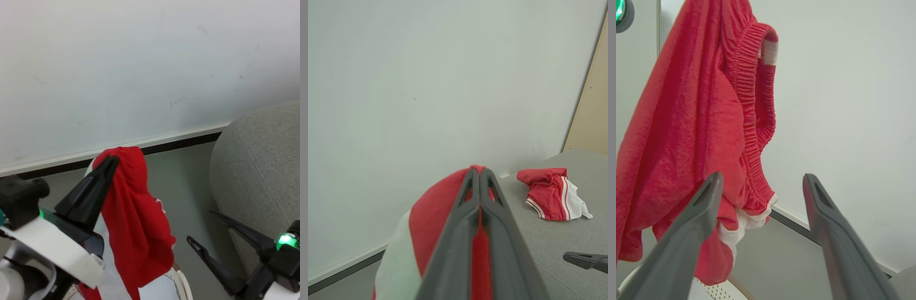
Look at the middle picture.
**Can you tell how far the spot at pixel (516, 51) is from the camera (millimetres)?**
925

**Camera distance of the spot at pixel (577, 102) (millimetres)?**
1641

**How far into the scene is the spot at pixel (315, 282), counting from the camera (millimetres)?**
636

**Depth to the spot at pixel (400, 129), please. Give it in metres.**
0.678

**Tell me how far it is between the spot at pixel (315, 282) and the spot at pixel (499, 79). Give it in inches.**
39.9

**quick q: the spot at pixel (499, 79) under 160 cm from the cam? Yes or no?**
yes

